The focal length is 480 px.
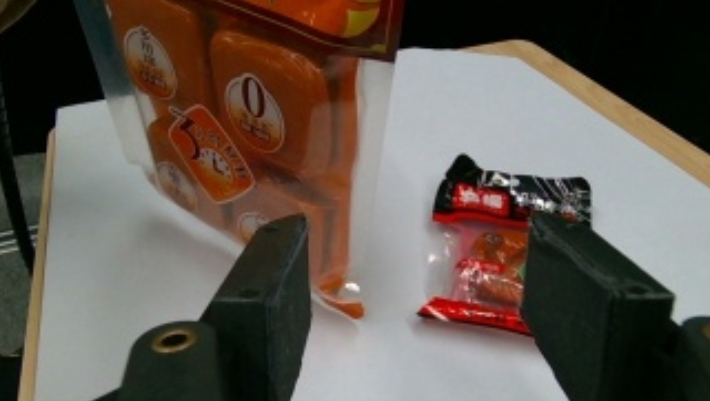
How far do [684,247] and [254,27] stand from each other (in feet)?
1.10

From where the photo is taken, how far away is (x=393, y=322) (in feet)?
0.97

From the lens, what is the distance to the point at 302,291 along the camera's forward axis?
93 mm

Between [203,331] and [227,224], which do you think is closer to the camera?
[203,331]

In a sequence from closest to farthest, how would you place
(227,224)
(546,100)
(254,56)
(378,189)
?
(254,56), (227,224), (378,189), (546,100)

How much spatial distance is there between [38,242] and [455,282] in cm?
30.2

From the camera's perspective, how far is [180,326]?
68 millimetres

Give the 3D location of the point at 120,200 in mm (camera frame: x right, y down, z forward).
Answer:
(-183, 0, 385)

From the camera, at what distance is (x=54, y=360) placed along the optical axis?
282 mm

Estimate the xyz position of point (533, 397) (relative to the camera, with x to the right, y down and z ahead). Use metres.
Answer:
(0.099, 0.109, 0.257)

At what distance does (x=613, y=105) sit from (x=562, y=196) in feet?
0.71

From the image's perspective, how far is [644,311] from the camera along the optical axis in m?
0.07

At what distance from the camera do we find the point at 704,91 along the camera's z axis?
1.40 m

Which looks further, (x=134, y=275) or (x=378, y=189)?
(x=378, y=189)

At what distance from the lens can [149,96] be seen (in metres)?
0.26

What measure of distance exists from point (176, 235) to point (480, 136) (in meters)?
0.28

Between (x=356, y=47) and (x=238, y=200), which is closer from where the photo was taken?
(x=356, y=47)

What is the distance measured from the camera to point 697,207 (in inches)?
14.72

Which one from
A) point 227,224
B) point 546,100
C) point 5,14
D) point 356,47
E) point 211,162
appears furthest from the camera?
point 546,100

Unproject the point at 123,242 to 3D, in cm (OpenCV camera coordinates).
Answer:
(-16.6, 3.0, 35.1)

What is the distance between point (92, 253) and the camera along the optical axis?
1.130ft

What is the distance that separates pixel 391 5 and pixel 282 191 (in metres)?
0.10

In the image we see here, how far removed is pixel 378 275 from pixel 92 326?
181 mm
